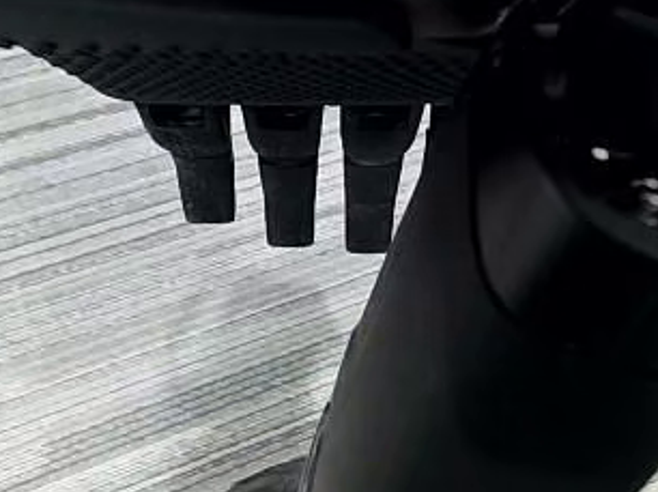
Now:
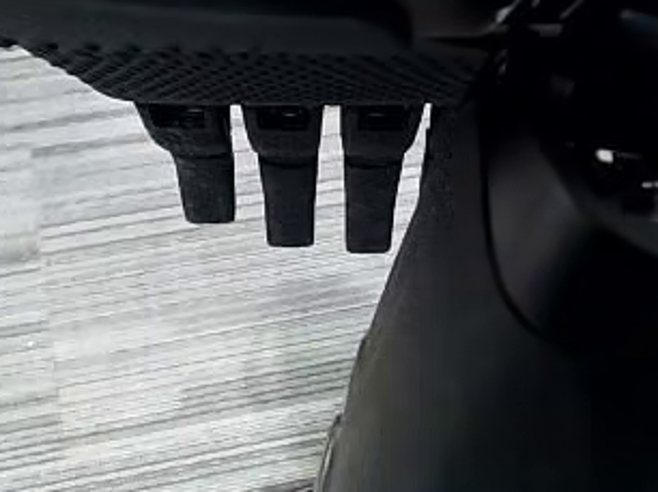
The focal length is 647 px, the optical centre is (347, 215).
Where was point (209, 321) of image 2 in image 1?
[66, 365]
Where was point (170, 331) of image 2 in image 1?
[24, 384]
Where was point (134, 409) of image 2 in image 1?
out of view
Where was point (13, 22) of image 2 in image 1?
on the gripper
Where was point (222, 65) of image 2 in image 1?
on the gripper
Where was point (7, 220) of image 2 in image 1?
out of view
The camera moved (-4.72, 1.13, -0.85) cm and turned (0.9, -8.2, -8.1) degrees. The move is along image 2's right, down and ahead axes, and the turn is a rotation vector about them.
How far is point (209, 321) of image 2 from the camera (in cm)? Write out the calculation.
Match in image 1: (66, 365)
Lens distortion: small
Corrected for the turn = (66, 365) rotated by (-0.9, 8.2, 8.1) degrees = (152, 335)
Parallax in x = 152 − 209 = -57 px
Pixels from centre = 152 − 347 = -195 px
Depth = (focal length × move right − pixels from centre × move ahead) ÷ parallax = (647 × (-4.72) − (-195) × (-0.85)) ÷ (-57) = (-3053.84 − 165.75) ÷ (-57) = -3219.59 ÷ (-57) = 56.5 cm
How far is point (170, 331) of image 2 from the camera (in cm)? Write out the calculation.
Match in image 1: (24, 384)
Lens distortion: small
Corrected for the turn = (24, 384) rotated by (-0.9, 8.2, 8.1) degrees = (112, 346)
Parallax in x = 112 − 170 = -58 px
Pixels from centre = 112 − 347 = -235 px
Depth = (focal length × move right − pixels from centre × move ahead) ÷ parallax = (647 × (-4.72) − (-235) × (-0.85)) ÷ (-58) = (-3053.84 − 199.75) ÷ (-58) = -3253.59 ÷ (-58) = 56.1 cm
